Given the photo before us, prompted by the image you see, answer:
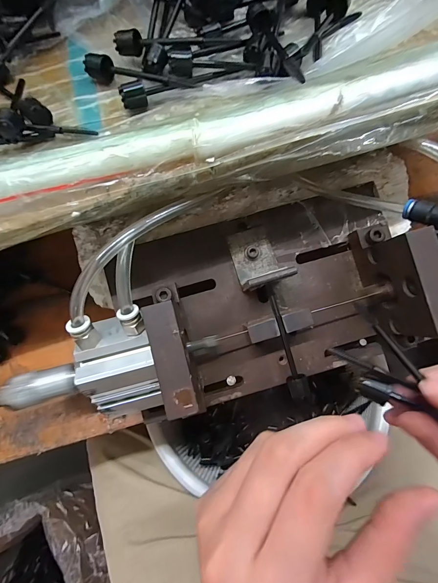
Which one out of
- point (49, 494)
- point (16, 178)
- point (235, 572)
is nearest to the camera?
point (235, 572)

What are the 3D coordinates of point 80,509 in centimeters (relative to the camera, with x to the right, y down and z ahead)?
(-22.8, 36.0, 49.2)

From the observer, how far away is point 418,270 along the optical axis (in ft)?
0.620

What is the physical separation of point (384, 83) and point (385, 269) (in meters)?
0.119

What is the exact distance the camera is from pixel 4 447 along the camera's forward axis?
26.0cm

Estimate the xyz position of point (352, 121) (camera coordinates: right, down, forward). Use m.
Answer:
(0.081, -0.103, 0.181)

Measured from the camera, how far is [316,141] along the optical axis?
183 millimetres

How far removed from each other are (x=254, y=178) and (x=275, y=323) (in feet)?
0.341

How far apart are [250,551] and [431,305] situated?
16.9cm

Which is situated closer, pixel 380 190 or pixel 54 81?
pixel 54 81

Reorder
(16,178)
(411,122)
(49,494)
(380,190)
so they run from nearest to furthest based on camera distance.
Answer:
(16,178) → (411,122) → (380,190) → (49,494)

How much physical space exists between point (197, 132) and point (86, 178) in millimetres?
68

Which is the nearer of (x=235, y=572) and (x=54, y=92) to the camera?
(x=235, y=572)

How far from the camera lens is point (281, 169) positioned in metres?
0.194

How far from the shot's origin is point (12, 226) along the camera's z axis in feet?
0.571

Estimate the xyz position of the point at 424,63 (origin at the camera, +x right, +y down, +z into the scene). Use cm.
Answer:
(12.4, -13.8, 17.9)

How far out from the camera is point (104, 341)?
7.69 inches

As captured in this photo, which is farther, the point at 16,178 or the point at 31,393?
the point at 31,393

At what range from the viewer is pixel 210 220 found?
0.901 feet

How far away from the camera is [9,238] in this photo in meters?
0.176

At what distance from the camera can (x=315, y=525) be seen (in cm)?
10.4

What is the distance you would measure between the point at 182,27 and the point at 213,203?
135 millimetres

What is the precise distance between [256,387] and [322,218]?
0.178 metres
